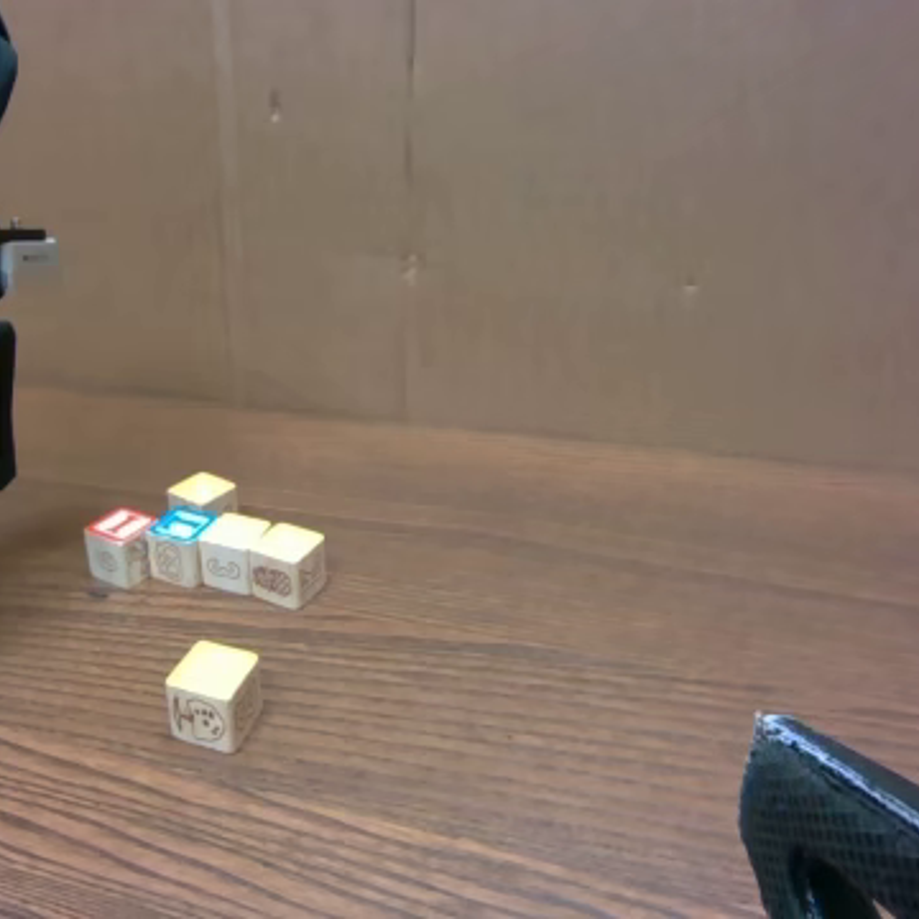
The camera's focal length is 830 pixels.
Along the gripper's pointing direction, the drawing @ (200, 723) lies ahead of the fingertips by 19.3 centimeters.
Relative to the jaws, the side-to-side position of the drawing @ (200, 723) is 5.8 centimeters to the left.
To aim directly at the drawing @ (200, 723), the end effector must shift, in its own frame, down.
